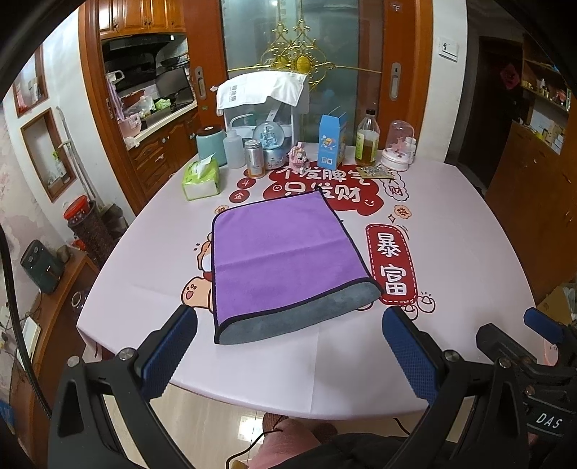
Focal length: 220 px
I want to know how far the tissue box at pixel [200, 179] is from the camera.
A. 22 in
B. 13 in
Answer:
A. 22 in
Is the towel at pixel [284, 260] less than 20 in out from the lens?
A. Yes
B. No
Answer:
A. Yes
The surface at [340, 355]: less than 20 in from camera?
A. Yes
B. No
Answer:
A. Yes
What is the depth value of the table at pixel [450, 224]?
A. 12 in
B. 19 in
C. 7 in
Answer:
B. 19 in
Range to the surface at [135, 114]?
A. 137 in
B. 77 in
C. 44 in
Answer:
C. 44 in
